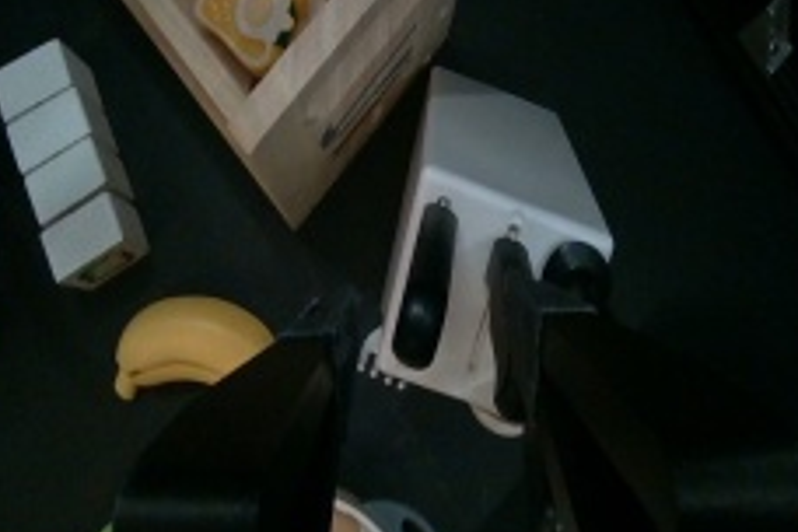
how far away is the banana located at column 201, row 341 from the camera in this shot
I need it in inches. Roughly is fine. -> 11 in.
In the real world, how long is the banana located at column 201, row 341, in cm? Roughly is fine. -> 7 cm.
